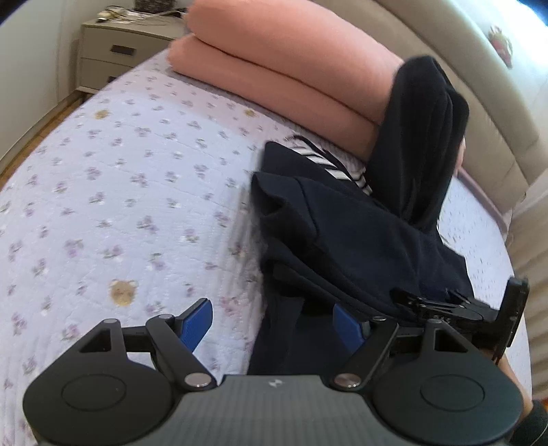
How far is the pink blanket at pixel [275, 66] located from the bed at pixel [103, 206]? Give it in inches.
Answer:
12.9 in.
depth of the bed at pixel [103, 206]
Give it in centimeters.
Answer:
19.1 cm.
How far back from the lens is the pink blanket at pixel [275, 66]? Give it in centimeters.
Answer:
33.9 cm.
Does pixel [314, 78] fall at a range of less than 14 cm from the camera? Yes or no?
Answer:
No.
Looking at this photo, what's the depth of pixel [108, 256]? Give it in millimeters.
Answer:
176 mm.
